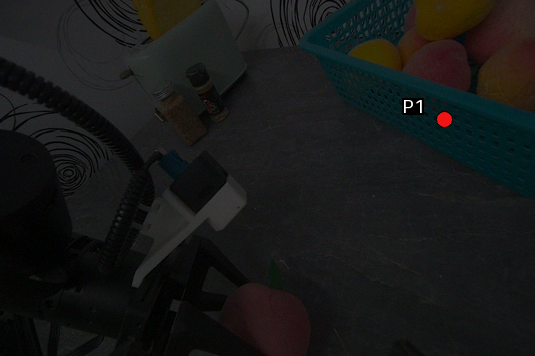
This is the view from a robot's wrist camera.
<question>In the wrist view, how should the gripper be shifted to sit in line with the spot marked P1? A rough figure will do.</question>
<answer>right by 0.16 m, up by 0.03 m</answer>
